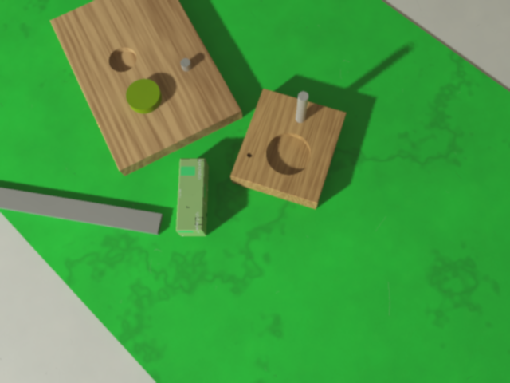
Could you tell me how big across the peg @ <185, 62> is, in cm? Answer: 0.8
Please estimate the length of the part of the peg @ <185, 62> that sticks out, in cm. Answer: 0.7
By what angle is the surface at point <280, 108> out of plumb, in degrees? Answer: 90
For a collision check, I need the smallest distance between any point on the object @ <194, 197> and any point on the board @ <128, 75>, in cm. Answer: 1.7
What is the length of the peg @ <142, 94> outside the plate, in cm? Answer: 0.8
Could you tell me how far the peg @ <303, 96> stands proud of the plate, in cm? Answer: 3.8
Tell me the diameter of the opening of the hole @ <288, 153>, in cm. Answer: 3.5
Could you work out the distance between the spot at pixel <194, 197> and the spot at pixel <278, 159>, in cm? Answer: 7.4
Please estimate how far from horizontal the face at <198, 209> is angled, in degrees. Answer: 1
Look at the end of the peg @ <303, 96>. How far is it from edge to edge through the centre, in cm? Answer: 0.8
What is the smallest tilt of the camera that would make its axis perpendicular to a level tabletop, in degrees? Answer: 17
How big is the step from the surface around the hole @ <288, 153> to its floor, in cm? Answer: 0.6
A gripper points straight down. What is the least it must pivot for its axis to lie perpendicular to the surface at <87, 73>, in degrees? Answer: 0
